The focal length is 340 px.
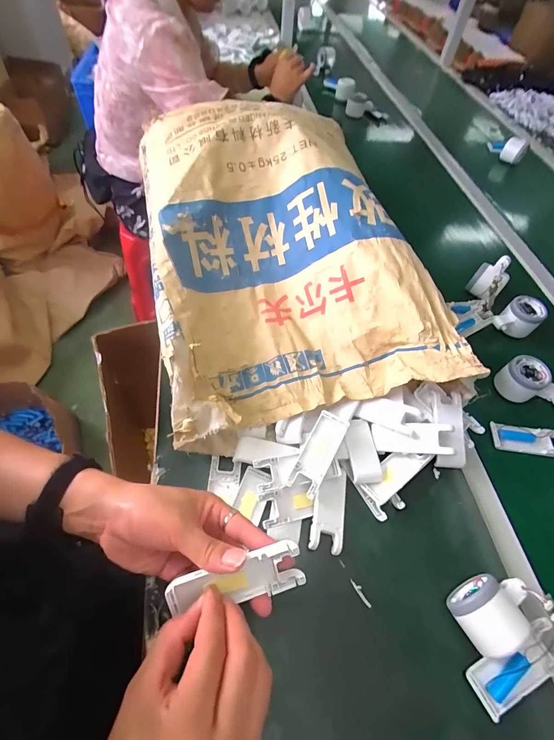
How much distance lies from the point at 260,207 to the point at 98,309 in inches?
54.80

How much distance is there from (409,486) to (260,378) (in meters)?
0.250

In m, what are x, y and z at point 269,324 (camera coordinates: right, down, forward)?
(-0.011, -0.070, 0.527)

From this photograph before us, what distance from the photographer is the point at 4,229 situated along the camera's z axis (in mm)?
1716

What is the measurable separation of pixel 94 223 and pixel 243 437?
1914 millimetres

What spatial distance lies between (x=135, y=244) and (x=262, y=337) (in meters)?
0.980

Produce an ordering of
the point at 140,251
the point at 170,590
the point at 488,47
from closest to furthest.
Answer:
the point at 170,590 < the point at 140,251 < the point at 488,47

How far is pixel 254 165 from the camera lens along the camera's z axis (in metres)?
0.589

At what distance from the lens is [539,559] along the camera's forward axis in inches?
29.68

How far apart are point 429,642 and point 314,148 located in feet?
2.276

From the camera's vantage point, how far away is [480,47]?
5.097 feet

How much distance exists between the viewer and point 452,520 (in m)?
0.431

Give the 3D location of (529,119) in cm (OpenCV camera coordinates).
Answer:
(91.1, -90.4, 123.9)

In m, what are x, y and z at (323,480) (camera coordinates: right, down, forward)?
(0.058, 0.137, 0.425)

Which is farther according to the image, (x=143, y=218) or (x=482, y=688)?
(x=143, y=218)

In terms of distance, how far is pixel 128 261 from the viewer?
1353 millimetres

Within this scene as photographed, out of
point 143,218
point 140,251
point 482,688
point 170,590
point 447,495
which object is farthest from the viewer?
point 140,251

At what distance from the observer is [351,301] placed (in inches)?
19.21

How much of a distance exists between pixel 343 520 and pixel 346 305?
11.24 inches

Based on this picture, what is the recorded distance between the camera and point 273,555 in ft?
0.883

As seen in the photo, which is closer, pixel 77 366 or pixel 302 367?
pixel 302 367

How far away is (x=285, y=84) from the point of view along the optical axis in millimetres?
914

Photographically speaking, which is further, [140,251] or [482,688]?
[140,251]
